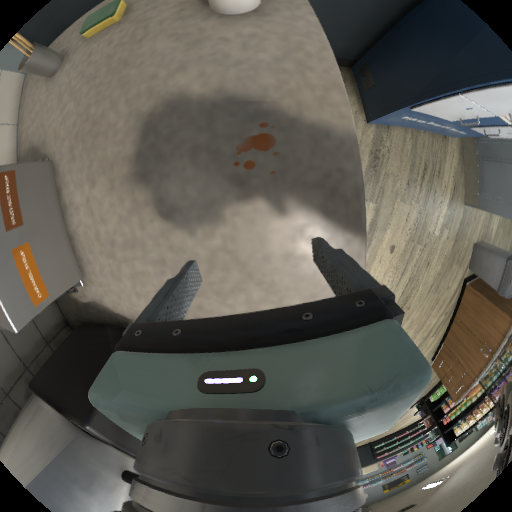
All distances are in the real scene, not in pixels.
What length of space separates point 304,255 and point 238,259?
0.095 metres

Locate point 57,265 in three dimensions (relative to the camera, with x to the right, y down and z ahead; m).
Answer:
(-0.363, 0.017, 0.230)

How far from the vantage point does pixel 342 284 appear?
0.109 m

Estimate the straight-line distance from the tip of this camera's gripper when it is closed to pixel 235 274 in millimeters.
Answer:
111

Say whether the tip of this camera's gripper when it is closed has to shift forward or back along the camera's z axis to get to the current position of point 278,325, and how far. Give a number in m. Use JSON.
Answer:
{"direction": "back", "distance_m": 0.121}

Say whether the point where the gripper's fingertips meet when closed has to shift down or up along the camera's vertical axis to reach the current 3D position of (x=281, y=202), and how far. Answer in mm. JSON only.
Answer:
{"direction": "up", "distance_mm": 75}

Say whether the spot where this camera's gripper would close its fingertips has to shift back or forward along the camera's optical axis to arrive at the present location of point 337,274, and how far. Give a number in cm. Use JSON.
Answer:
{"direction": "back", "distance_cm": 6.9}

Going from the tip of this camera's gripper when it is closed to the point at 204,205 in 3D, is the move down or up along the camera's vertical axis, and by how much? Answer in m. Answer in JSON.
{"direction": "up", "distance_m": 0.072}

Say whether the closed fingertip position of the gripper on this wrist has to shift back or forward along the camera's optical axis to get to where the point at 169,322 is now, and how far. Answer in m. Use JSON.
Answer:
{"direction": "back", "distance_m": 0.109}

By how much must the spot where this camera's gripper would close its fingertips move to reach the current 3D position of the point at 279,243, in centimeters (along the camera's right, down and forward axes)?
(3.4, -2.2, 8.7)

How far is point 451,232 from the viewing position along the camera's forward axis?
113.1cm

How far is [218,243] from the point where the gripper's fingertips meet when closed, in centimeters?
10.4

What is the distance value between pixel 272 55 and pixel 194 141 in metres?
0.171

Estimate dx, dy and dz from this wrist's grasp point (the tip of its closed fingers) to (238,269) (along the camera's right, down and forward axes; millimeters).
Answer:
(-24, 15, 102)

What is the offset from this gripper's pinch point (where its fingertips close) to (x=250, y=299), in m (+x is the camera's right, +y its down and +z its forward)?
(-0.007, 0.064, 0.121)

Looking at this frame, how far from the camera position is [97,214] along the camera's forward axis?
25.4cm

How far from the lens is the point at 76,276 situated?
275mm

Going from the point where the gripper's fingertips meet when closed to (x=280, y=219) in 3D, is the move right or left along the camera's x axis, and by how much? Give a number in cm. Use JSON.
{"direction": "right", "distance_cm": 3.4}

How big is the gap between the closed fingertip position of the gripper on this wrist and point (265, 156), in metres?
0.139

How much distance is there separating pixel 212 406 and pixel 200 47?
36.9 cm
